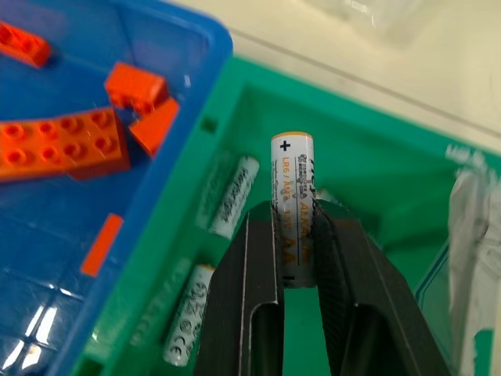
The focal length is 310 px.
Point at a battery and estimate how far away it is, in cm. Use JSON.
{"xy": [293, 207], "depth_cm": 8.8}
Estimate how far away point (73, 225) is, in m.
0.172
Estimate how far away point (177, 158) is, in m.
0.115
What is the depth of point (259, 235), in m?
0.073
